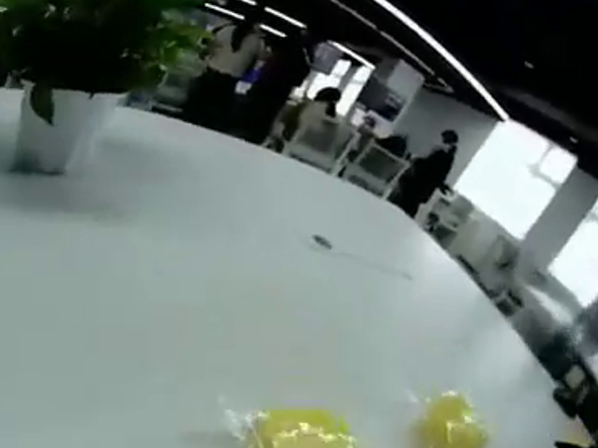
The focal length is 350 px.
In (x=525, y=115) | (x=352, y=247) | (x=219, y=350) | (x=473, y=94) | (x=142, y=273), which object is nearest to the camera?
(x=219, y=350)

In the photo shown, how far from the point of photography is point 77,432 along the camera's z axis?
0.528 feet

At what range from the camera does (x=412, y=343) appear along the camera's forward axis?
1.563 feet

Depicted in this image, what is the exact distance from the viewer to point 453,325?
0.63 meters

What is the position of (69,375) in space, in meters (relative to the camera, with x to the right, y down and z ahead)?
(-0.165, 0.096, 0.193)

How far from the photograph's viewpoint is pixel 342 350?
379 mm

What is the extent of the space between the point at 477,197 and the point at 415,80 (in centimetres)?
256.6

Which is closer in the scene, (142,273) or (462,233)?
(142,273)

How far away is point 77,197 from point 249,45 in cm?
255.1

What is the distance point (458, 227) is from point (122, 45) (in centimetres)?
509.0

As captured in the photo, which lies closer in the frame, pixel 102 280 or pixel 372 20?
pixel 102 280

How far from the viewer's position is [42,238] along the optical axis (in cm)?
29.8

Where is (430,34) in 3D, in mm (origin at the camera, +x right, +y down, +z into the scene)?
(1662, -2632, 3972)

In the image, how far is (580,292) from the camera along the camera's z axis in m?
3.56

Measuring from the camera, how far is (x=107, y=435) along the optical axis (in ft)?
0.56

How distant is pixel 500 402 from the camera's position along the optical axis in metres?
0.46

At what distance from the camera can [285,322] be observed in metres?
0.38

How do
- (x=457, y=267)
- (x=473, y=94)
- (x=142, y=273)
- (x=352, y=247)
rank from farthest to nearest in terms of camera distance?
(x=473, y=94) > (x=457, y=267) > (x=352, y=247) > (x=142, y=273)

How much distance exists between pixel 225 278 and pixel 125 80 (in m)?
0.31

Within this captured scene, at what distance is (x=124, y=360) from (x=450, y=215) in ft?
16.57

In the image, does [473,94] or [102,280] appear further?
[473,94]

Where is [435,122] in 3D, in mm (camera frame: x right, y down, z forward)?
(2530, -2052, 6208)

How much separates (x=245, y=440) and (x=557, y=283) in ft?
16.80
